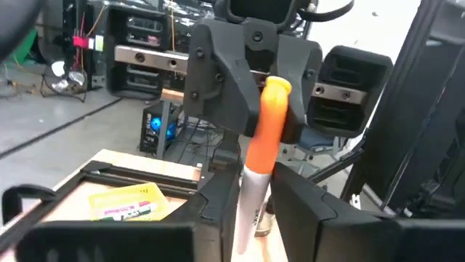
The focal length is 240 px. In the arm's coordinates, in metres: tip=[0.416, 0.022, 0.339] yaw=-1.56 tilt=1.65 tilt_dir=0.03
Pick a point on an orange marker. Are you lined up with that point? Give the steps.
Orange marker: pixel (264, 148)
Spot straight below the gripper: (255, 174)
Error right in the picture ≈ 0.000 m
Error up in the picture ≈ -0.013 m (measured in the arm's xy plane; from this camera angle, the point appears above the landing spot)
Picture right, in the arm's axes = (cos(yaw), sin(yaw)) = (cos(-1.56), sin(-1.56)) = (0.011, -1.000)
Picture up, in the arm's axes = (-sin(yaw), cos(yaw)) = (1.000, 0.011)
Move = error right * picture right + error up * picture up = 0.000 * (0.011, -1.000) + (-0.013) * (1.000, 0.011) = (-0.013, 0.000) m
Target = tip + move = (0.416, 0.022) + (-0.013, 0.000) = (0.403, 0.022) m
Length of the move = sqrt((-0.013)^2 + 0.000^2) = 0.013 m
Lined up (within 0.02 m)? 0.013 < 0.02, so yes
